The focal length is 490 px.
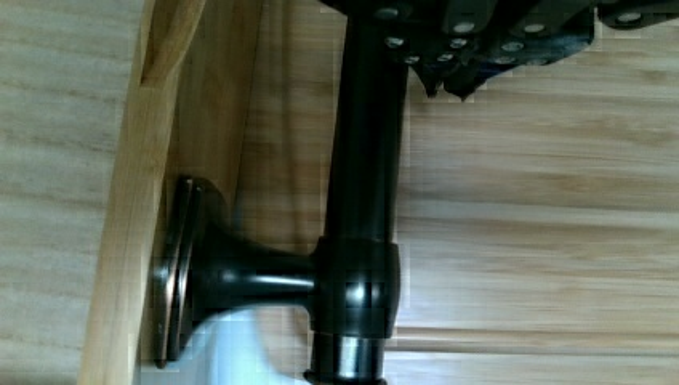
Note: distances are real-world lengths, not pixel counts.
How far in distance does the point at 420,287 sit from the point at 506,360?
0.045m

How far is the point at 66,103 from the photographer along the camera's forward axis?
0.209m

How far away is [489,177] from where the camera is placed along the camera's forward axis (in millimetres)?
216

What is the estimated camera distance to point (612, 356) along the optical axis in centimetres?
20.6

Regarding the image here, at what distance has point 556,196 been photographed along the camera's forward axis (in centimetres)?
21.6

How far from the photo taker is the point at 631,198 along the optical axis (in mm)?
217

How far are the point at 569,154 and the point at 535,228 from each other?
37 millimetres

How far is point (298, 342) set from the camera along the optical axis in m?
0.205

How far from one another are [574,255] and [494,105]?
7.4cm

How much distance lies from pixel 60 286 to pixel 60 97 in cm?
7.9

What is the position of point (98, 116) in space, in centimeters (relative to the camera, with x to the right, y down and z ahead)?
(-10.5, -3.0, 20.9)

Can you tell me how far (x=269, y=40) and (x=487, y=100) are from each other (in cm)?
10.2

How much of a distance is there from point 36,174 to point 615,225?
246mm

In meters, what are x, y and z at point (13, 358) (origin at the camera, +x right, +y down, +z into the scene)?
(-0.131, 0.067, 0.194)

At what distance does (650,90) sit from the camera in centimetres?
22.5

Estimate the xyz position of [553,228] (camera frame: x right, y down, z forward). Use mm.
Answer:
(89, 18, 213)

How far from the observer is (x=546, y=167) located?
0.218 metres

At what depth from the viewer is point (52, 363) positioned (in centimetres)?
19.3
